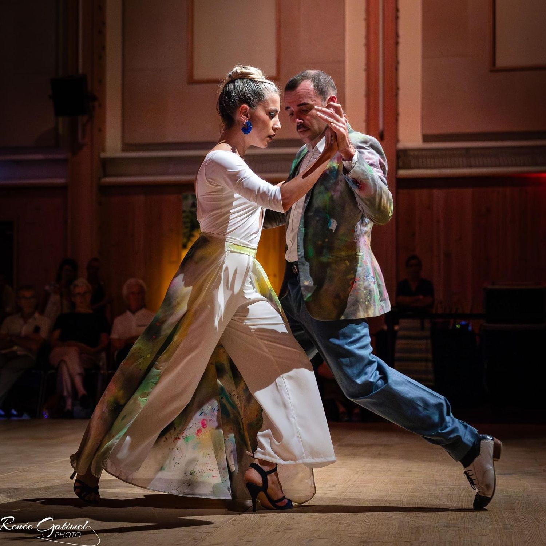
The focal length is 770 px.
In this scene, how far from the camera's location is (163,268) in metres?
8.84

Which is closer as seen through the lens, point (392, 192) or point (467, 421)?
point (467, 421)

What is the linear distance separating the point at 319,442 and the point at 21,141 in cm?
769

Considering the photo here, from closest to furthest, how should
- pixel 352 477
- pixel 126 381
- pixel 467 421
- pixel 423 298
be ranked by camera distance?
1. pixel 126 381
2. pixel 352 477
3. pixel 467 421
4. pixel 423 298

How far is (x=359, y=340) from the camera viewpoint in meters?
2.60

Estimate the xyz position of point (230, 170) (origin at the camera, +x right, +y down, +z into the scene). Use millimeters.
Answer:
(-138, -332, 2486)

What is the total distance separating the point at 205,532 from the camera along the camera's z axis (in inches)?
88.0

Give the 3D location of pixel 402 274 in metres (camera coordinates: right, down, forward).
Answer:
(1.42, 0.02, 8.38)

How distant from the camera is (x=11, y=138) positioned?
920 centimetres

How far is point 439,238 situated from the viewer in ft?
27.6

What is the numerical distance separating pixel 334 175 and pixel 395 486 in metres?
1.26

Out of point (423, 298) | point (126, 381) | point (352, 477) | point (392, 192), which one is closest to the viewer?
point (126, 381)

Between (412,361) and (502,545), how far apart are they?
13.8 ft

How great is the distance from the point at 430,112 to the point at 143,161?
332 cm

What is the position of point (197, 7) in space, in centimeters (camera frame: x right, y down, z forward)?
(-87, -305, 880)

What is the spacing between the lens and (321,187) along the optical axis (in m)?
2.67

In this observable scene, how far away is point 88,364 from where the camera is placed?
6207 millimetres

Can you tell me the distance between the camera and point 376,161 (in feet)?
8.61

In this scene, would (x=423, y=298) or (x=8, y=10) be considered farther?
(x=8, y=10)

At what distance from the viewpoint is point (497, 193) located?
8328 mm

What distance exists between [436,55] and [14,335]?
526 cm

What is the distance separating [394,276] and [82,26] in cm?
461

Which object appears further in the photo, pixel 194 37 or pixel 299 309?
pixel 194 37
